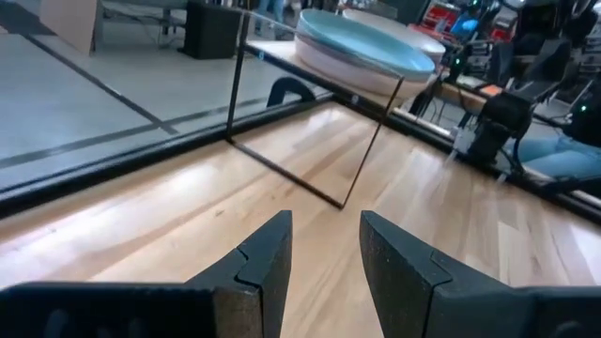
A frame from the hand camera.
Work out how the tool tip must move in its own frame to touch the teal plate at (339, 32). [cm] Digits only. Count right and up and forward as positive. (+4.1, +9.5, +37.7)
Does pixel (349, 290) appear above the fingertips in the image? no
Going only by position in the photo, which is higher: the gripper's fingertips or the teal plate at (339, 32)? the teal plate at (339, 32)
